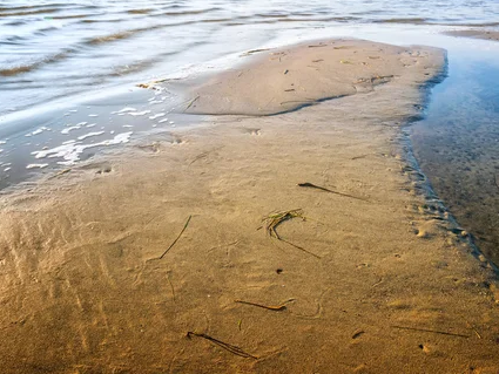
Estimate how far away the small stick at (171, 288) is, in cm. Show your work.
Edges: (167, 273), (175, 301)
Actual size ≈ 16.1 cm
Apparent size = √((175 - 167)² + (301 - 273)²) = 29 px
Focal length ≈ 390 px
Depth = focal length · actual size / apparent size = 390 · 16.1 / 29 = 216.5 cm
